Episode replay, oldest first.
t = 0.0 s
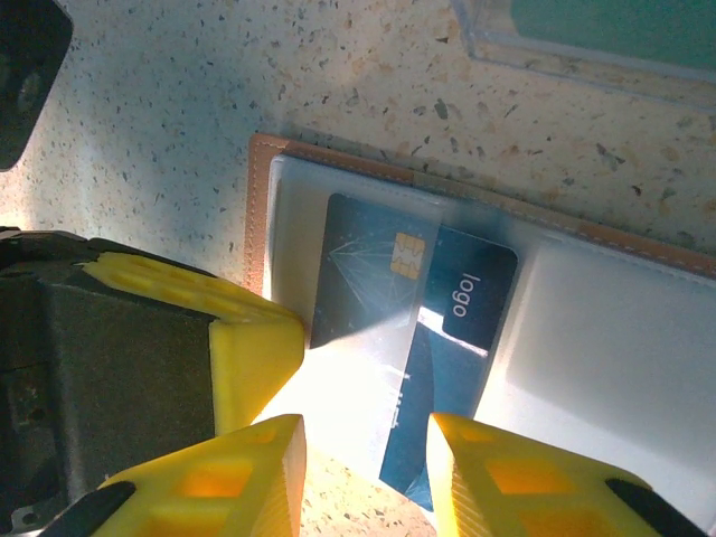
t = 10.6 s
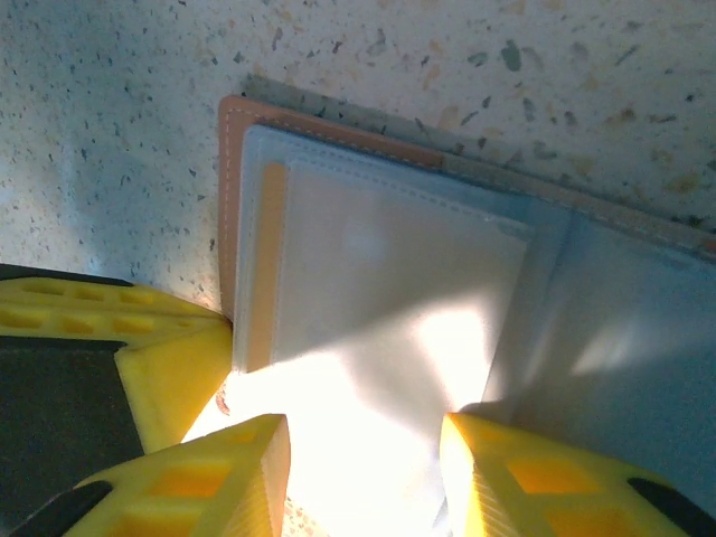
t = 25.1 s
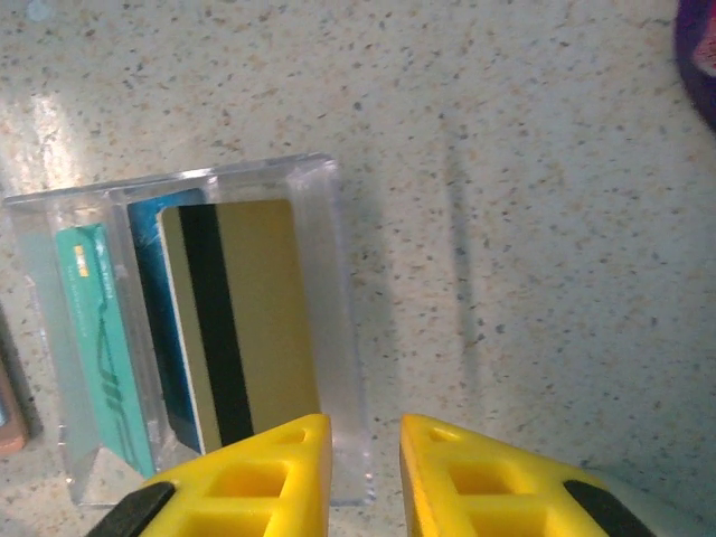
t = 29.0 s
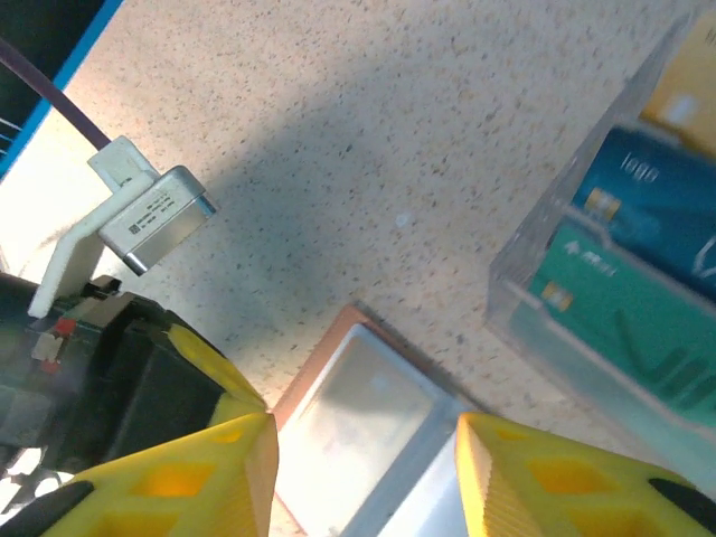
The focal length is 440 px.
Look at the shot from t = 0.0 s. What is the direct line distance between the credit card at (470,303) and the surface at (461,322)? 0.006 meters
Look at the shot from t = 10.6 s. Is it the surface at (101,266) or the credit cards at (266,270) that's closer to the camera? The credit cards at (266,270)
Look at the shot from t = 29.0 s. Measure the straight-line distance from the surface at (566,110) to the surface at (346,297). 0.146 meters
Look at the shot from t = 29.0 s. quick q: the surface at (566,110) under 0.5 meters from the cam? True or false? True
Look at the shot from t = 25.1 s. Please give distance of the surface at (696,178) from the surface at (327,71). 0.161 meters
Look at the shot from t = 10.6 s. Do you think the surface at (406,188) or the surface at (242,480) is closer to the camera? The surface at (242,480)
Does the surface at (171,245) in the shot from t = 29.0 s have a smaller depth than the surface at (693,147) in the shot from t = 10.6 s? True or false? False
